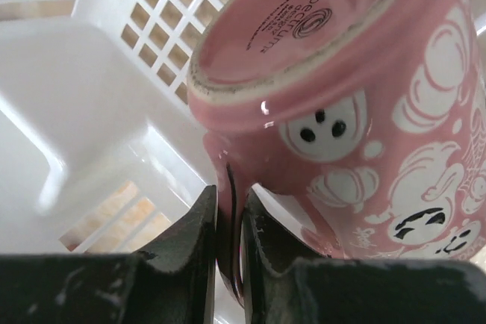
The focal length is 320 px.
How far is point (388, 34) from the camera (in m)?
0.08
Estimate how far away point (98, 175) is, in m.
0.25
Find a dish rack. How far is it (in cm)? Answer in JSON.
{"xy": [66, 163], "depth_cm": 19.5}
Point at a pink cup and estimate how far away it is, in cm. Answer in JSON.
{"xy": [338, 103], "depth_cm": 8.5}
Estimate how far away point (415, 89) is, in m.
0.09
